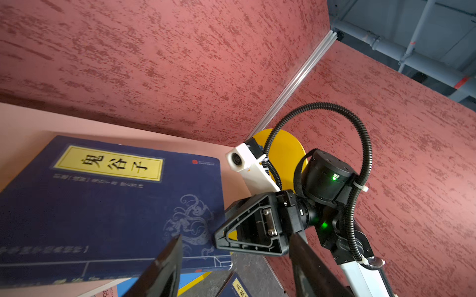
4 cm wide hole, the yellow label at [80, 159] pass or not Yes
please estimate depth for the navy book at [96, 205]
(Unit: cm) Round it. Digits only. 15
depth of the yellow label at [80, 159]
(Unit: cm) Round it. Digits only. 17
